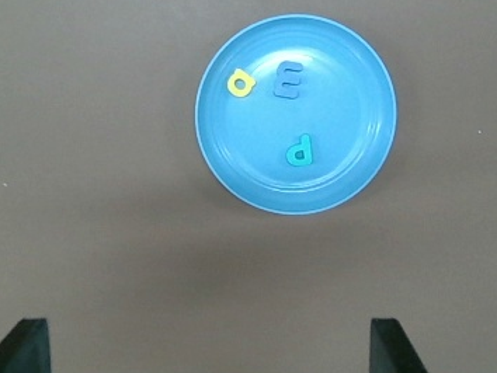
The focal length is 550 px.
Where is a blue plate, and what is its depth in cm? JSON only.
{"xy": [295, 108], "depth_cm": 54.9}
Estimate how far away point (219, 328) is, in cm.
58.1
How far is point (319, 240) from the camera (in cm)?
57.1
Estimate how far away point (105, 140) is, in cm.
55.6
